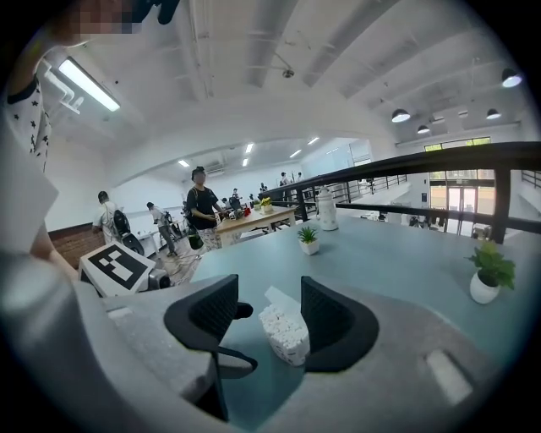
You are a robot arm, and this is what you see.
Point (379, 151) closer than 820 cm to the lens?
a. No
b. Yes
b. Yes

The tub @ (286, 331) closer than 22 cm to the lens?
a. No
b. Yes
b. Yes

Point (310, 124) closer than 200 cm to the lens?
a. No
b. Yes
a. No

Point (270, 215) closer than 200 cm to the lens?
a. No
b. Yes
b. Yes

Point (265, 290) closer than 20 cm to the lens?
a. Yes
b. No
b. No

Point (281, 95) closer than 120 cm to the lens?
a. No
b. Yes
a. No

